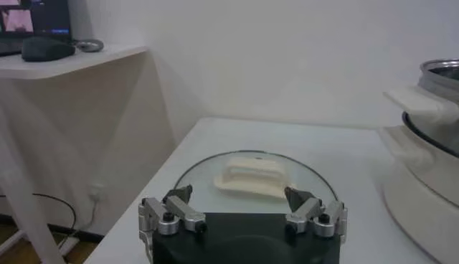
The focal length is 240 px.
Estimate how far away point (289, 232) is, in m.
0.14
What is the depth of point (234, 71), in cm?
65.9
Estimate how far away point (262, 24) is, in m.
0.59
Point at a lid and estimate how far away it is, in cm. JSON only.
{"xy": [226, 168], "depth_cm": 39.1}
